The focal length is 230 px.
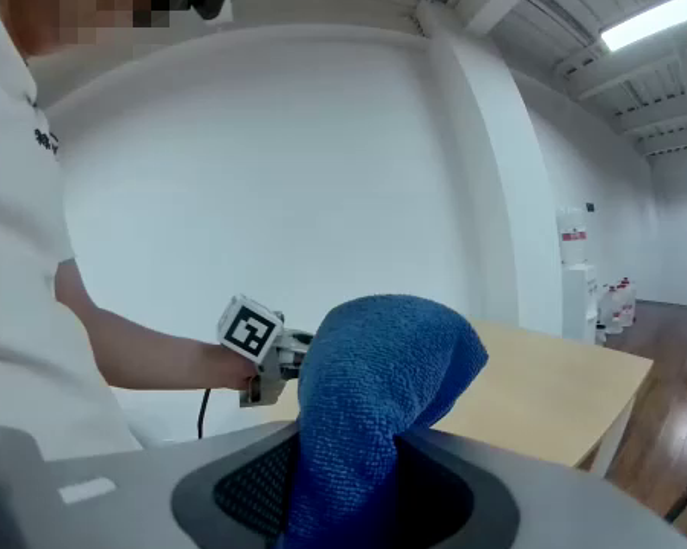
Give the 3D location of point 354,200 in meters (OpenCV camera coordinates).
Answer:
(0.058, -0.379, 1.173)

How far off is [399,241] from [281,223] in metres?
0.605

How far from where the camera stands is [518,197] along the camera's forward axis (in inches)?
43.58

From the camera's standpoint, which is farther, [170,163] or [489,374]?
[170,163]

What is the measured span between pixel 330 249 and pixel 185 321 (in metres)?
0.798

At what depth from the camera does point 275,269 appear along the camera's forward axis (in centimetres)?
108.3

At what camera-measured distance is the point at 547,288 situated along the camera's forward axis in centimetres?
114.1

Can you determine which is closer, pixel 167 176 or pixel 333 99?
pixel 167 176

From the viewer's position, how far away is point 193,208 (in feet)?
3.320

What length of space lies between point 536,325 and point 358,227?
119.9 cm

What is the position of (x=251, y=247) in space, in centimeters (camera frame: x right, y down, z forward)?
(-43.6, -13.4, 106.3)

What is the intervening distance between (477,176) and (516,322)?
2.886ft

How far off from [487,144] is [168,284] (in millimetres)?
1817

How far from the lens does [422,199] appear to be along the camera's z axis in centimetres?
125.1

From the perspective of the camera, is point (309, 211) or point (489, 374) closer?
point (489, 374)

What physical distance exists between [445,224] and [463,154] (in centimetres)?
49.4

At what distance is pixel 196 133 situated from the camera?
102.2 centimetres

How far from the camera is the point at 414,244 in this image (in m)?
1.231

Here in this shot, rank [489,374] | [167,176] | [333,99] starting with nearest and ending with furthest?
1. [489,374]
2. [167,176]
3. [333,99]

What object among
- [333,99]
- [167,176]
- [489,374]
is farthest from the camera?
[333,99]

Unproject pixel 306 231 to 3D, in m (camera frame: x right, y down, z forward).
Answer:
(-0.180, -0.213, 1.118)

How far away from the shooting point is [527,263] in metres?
1.104

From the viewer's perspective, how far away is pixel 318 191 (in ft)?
3.729
